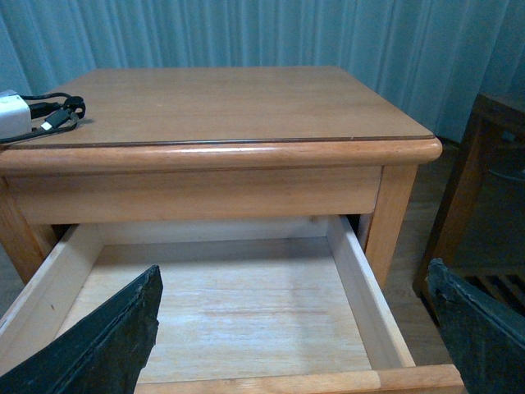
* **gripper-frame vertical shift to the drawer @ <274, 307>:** down by 24 cm
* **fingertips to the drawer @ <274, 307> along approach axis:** 20 cm
